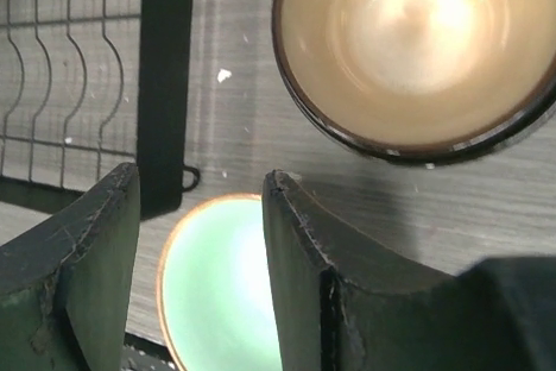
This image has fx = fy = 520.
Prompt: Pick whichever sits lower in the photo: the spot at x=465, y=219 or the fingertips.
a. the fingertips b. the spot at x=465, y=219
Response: b. the spot at x=465, y=219

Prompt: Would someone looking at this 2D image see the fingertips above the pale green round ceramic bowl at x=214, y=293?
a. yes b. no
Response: a. yes

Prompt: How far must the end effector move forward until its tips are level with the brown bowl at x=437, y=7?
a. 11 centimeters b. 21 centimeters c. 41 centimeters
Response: a. 11 centimeters

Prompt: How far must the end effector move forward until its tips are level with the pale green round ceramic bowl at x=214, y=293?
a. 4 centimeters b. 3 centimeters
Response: b. 3 centimeters

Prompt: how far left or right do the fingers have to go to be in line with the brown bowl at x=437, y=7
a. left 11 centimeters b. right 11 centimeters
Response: b. right 11 centimeters

